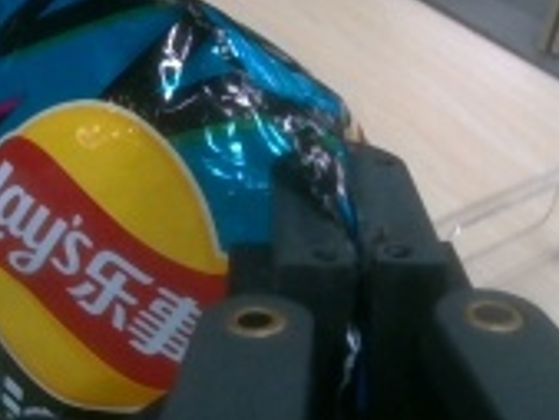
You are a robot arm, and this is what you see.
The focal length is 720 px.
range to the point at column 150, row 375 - 0.113 m
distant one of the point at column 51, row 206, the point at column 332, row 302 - The point at column 51, row 206
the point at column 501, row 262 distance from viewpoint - 0.444 m
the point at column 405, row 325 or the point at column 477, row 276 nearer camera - The point at column 405, row 325
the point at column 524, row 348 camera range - 0.068 m
